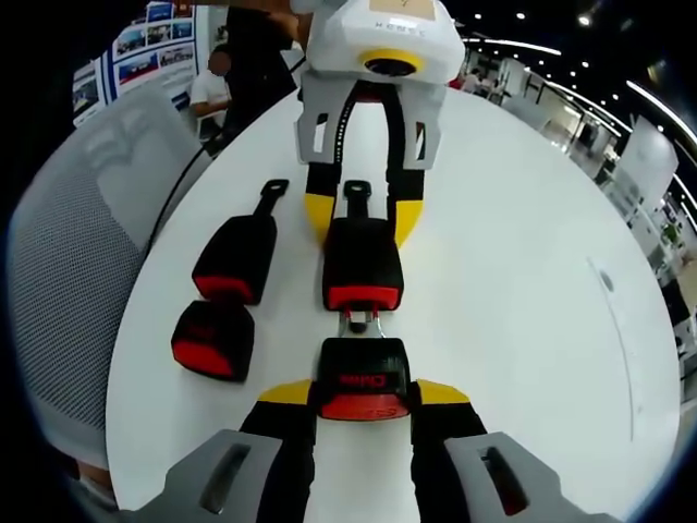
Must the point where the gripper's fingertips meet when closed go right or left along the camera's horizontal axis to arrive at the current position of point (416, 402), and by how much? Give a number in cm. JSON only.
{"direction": "right", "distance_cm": 2.1}

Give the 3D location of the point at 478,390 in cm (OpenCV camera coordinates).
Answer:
(8.5, 8.3, 12.9)

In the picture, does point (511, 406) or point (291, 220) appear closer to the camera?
point (511, 406)

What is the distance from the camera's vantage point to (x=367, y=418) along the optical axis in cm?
10.2

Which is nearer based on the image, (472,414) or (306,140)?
(472,414)

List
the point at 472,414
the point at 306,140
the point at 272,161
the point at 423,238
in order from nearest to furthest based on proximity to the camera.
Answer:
the point at 472,414 → the point at 306,140 → the point at 423,238 → the point at 272,161

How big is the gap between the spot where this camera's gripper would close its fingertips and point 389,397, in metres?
0.025

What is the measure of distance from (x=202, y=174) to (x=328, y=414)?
34.3 cm

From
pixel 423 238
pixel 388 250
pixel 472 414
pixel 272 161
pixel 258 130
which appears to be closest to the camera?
pixel 472 414

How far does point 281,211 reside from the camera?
21.7 centimetres

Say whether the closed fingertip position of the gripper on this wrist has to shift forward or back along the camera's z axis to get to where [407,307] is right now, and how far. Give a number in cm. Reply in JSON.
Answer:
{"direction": "forward", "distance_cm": 4.0}

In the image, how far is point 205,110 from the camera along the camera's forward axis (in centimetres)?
104.7

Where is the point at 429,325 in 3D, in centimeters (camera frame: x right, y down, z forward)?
(5.3, 3.9, 15.8)

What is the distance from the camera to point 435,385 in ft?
0.309

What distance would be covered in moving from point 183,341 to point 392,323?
0.456 ft

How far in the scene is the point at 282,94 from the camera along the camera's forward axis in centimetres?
90.5

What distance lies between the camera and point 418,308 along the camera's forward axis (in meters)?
0.165

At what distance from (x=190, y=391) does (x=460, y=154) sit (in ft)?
1.538

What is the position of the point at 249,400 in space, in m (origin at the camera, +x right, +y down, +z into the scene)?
(-0.067, 0.081, 0.119)

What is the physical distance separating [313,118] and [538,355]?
0.248 m

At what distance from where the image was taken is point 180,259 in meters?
0.176

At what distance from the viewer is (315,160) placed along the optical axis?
0.139 m

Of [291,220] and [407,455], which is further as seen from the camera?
[291,220]

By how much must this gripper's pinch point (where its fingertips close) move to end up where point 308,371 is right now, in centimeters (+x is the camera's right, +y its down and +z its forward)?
(-3.4, 0.1, 0.9)

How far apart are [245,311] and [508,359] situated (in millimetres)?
194

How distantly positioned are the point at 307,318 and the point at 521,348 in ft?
0.561

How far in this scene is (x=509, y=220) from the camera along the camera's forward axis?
0.240m
